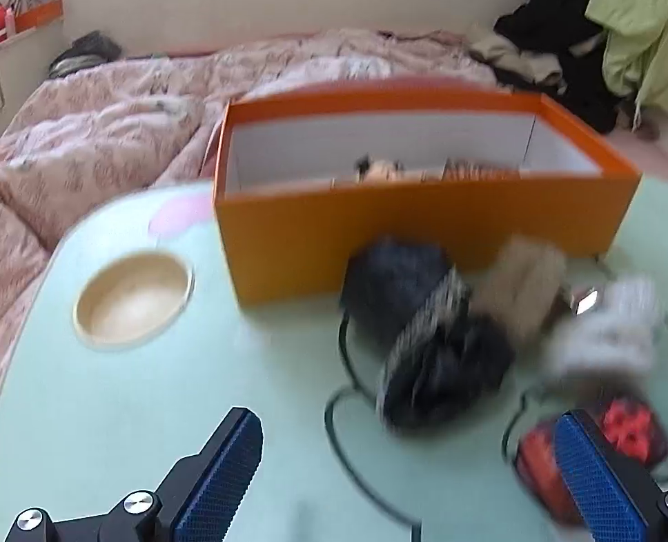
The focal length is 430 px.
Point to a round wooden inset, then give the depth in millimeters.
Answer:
(133,300), 237 millimeters

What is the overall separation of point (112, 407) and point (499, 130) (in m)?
0.326

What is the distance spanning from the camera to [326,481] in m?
0.151

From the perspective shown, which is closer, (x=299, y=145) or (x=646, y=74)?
(x=299, y=145)

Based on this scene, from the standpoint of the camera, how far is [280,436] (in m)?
0.166

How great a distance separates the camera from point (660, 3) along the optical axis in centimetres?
65.5

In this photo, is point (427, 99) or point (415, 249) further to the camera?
point (427, 99)

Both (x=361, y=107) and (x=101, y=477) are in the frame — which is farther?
(x=361, y=107)

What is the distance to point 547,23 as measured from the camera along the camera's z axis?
3.404 feet

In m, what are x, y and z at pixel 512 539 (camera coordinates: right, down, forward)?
(0.064, 0.101, 0.125)

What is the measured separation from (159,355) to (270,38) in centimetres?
134.9

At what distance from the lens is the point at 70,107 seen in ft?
2.292

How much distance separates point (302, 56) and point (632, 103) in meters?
0.921

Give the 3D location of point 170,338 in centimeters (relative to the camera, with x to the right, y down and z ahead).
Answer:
(-8.6, 3.3, 20.8)

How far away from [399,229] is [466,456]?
0.355 ft

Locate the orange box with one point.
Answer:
(428,232)

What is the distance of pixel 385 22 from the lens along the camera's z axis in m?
1.252

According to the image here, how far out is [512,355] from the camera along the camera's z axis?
0.164 m

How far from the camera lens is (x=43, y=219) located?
0.438m
